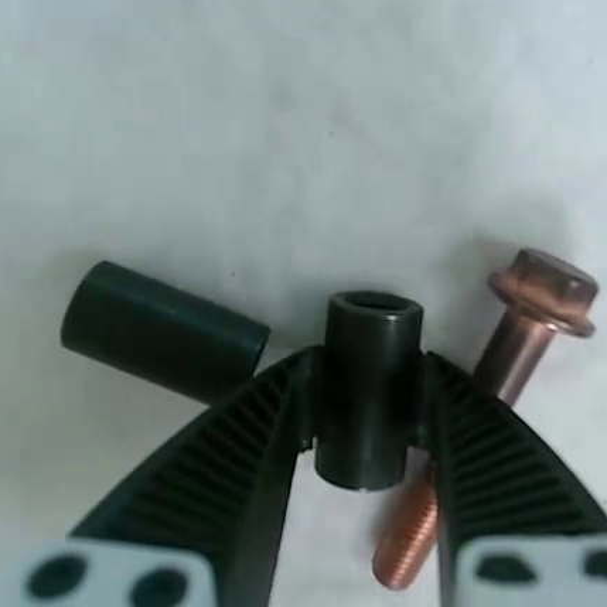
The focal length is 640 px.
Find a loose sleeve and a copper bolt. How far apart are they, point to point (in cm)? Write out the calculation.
Loose sleeve: at (163, 331), depth: about 13.3 cm
Copper bolt: at (528, 326), depth: about 12.8 cm
Difference across the image: about 7.5 cm
Depth difference = 13.3 - 12.8 = 0.5 cm
Distance = sqrt(difference across the image^2 + depth difference^2) = sqrt(7.5^2 + 0.5^2) = 7.5 cm
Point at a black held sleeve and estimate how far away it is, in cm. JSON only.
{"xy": [370, 402], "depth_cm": 12.7}
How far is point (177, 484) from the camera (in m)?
0.09
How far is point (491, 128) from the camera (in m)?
0.13
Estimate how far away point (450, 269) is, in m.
0.14
